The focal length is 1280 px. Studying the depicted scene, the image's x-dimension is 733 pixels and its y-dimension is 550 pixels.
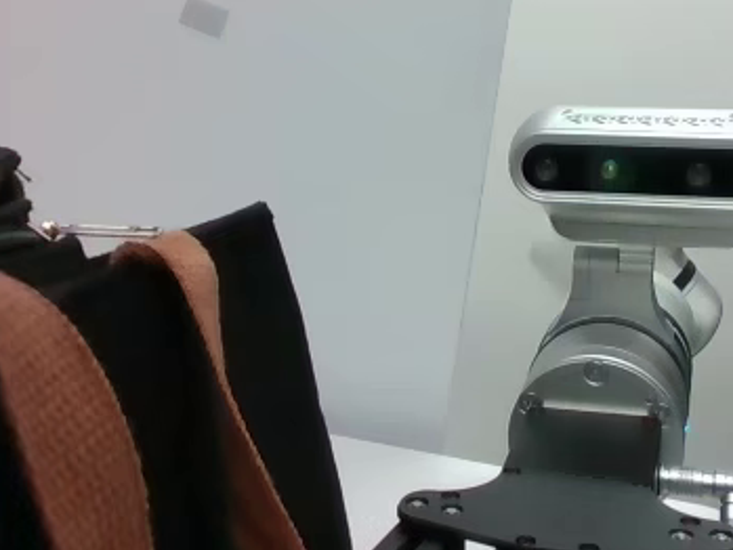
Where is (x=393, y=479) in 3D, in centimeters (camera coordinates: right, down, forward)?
(1.7, 13.0, 81.8)

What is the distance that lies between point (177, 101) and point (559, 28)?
1220 mm

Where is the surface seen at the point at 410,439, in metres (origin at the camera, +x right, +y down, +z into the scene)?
(0.030, 0.113, 0.884)

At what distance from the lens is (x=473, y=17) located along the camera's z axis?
0.83m

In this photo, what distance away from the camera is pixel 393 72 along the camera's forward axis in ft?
2.73

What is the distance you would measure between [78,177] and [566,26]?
124.3 cm

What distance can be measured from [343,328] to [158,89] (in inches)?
7.93

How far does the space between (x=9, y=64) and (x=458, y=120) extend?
0.30 metres

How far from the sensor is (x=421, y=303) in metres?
0.86

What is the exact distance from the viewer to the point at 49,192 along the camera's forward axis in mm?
865

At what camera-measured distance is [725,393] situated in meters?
2.02

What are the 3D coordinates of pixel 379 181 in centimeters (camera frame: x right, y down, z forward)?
(0.8, -6.2, 84.6)

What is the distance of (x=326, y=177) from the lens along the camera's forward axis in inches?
33.33

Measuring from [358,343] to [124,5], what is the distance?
272 millimetres

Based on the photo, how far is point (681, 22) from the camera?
193.4 centimetres

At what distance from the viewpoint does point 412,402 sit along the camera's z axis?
2.874ft

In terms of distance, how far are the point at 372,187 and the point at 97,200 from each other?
0.18m

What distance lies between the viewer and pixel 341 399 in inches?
34.39
